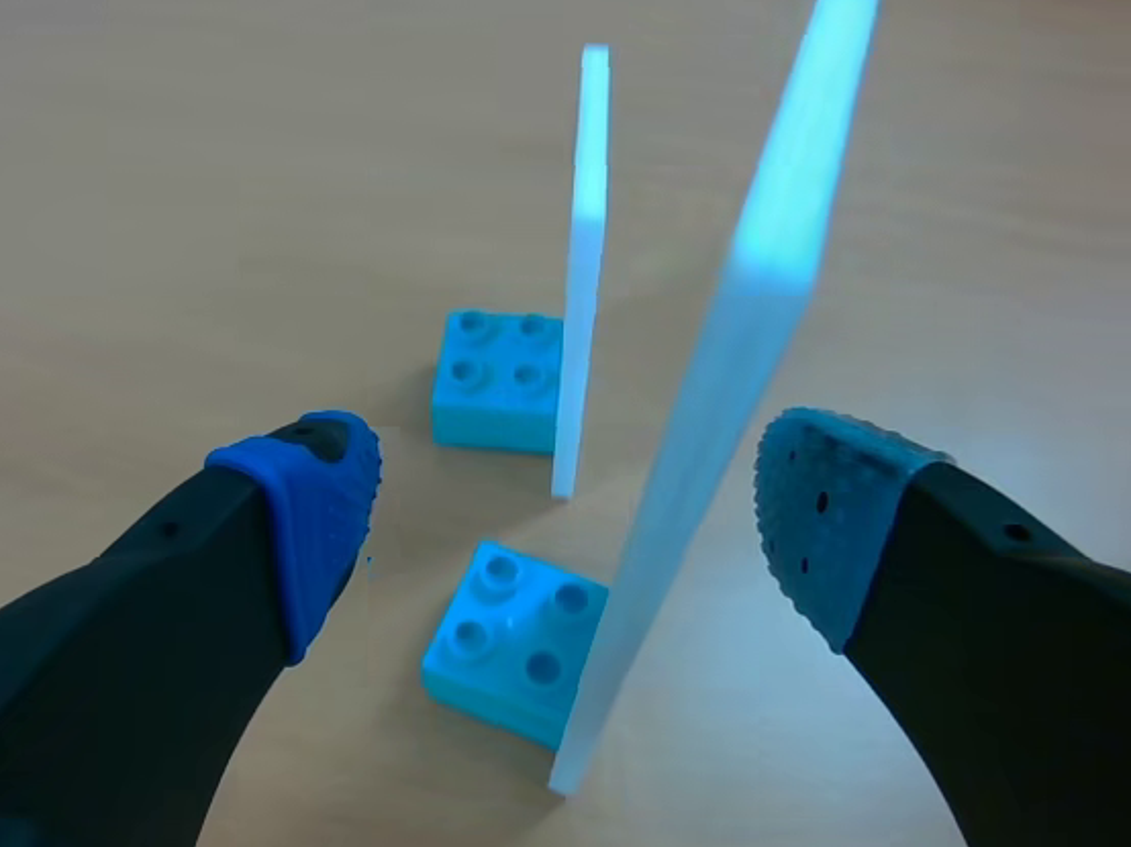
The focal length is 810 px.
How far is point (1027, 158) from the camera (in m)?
0.29
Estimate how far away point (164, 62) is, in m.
0.30
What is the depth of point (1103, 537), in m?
0.20
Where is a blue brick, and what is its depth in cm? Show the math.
Location: (509, 650)
Endpoints: (484, 720), (545, 564)
Size in the image = √((545 - 484)² + (720 - 564)²) = 168 px
Actual size ≈ 3.4 cm
Depth = focal length × actual size / size in the image = 810 × 3.4 / 168 = 16.4 cm
